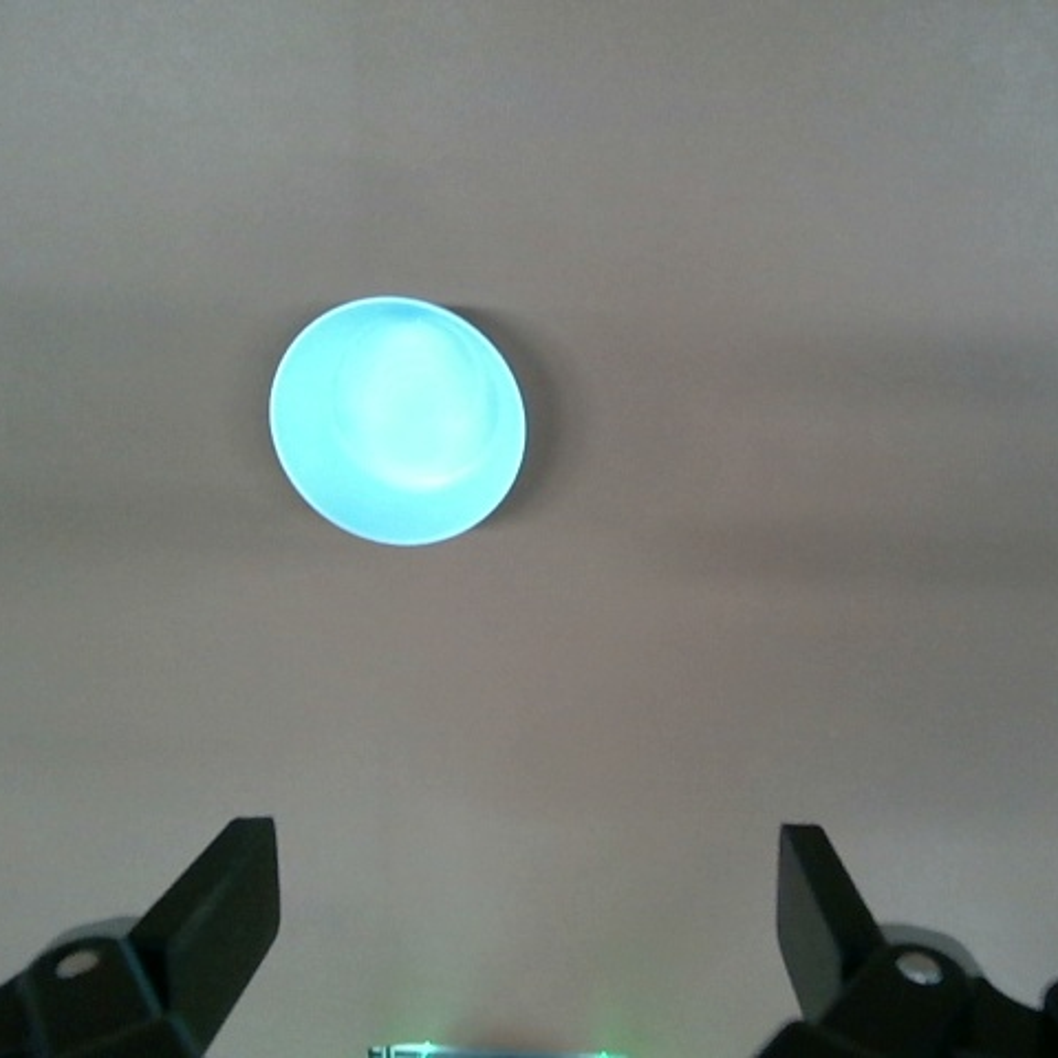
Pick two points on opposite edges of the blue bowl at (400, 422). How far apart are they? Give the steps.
Actual size ~ 12.0 cm
Opposite edges: (306, 328), (490, 512)
Size in the image = sqrt((490 - 306)**2 + (512 - 328)**2) = 260 px
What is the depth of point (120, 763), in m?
0.53
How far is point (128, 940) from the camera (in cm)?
11.4
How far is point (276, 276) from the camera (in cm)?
41.7
